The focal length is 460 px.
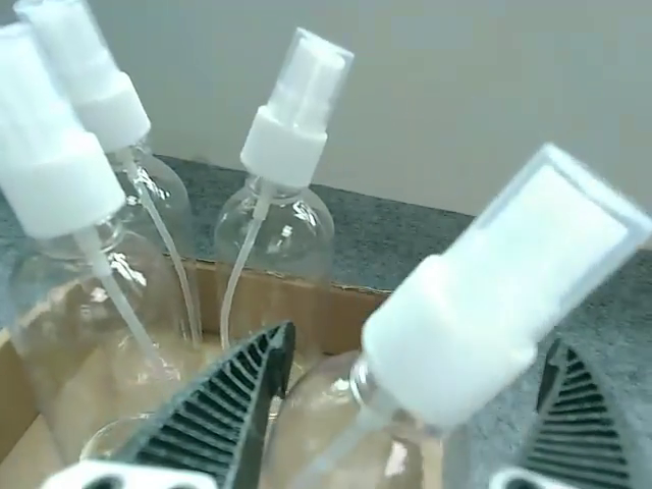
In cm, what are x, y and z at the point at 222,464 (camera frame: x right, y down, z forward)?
(-2.0, 3.8, 8.0)

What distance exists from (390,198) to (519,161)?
0.318 ft

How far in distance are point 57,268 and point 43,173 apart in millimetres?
25

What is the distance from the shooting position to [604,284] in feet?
0.980

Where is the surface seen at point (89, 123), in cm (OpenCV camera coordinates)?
(-7.2, -3.5, 13.4)

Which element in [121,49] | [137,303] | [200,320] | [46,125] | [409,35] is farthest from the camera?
[121,49]

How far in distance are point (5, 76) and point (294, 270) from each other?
9.3 centimetres

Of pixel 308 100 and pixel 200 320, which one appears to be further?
pixel 200 320

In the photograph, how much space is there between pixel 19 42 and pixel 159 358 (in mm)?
88

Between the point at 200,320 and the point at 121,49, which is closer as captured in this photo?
the point at 200,320

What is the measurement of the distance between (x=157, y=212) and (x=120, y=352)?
54 millimetres

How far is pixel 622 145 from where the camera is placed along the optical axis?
12.14 inches

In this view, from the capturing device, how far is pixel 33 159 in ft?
0.311

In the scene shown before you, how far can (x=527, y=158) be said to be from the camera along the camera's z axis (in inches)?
12.85

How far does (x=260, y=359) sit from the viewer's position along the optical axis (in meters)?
0.107

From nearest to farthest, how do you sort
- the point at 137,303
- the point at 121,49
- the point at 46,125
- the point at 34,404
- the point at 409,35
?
the point at 46,125 → the point at 137,303 → the point at 34,404 → the point at 409,35 → the point at 121,49

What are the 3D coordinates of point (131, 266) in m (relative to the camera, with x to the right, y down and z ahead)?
(-0.054, 0.006, 0.121)

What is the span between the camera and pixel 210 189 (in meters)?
0.346

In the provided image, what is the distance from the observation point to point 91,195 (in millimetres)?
103

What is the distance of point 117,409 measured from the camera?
0.136 m

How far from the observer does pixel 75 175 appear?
100mm

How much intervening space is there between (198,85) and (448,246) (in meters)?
0.221

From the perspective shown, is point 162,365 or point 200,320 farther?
point 200,320
